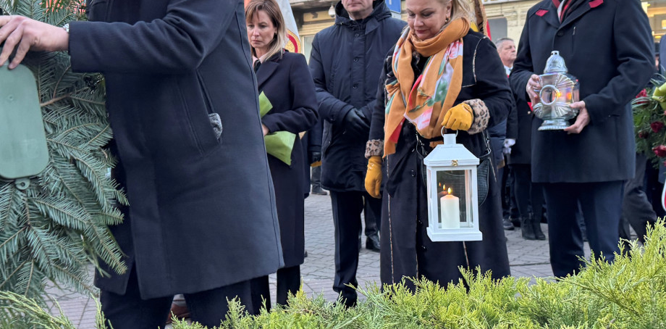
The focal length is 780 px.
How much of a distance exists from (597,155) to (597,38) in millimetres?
643

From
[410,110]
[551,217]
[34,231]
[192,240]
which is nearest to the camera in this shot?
[34,231]

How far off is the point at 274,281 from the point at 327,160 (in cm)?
144

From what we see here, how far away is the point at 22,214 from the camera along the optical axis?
165 cm

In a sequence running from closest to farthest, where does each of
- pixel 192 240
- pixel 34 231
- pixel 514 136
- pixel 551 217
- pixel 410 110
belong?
pixel 34 231 → pixel 192 240 → pixel 410 110 → pixel 551 217 → pixel 514 136

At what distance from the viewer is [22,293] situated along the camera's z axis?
5.41ft

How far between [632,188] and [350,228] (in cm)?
294

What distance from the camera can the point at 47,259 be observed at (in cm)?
167

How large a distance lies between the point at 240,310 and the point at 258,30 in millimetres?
3396

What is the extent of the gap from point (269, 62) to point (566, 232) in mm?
1982

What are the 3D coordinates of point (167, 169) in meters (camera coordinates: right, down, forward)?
(-0.43, 0.01, 2.02)

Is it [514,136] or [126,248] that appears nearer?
[126,248]

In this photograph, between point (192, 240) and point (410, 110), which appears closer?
point (192, 240)

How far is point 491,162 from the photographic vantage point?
385 centimetres

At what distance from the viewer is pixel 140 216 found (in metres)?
2.01

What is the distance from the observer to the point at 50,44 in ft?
5.67

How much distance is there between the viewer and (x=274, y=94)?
467 centimetres

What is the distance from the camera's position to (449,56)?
144 inches

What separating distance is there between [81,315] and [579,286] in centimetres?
396

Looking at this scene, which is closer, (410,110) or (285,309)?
(285,309)

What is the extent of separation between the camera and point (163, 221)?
2.03 meters

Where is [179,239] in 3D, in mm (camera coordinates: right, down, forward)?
(-402, 197, 2036)

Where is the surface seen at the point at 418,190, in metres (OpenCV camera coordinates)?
(0.40, 0.12, 3.72)
